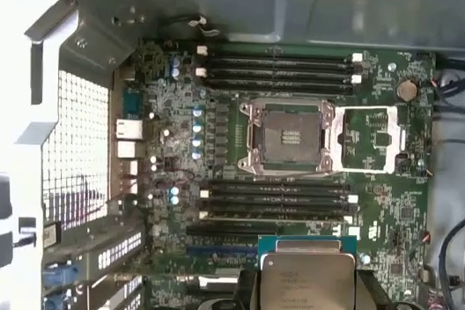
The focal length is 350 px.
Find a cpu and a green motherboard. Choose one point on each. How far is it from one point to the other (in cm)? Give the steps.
Cpu: at (308, 293), depth ≈ 15.7 cm
Green motherboard: at (385, 199), depth ≈ 35.5 cm
Gap in the image plane ≈ 9.9 cm
Depth gap = 35.5 − 15.7 = 19.8 cm
Straight-line distance = √(gap in the image plane² + depth gap²) = √(9.9² + 19.8²) = 22.1 cm
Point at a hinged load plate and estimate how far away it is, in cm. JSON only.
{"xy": [370, 138], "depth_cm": 35.0}
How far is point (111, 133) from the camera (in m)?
0.307
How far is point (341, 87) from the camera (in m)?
0.343
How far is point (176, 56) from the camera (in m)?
0.339
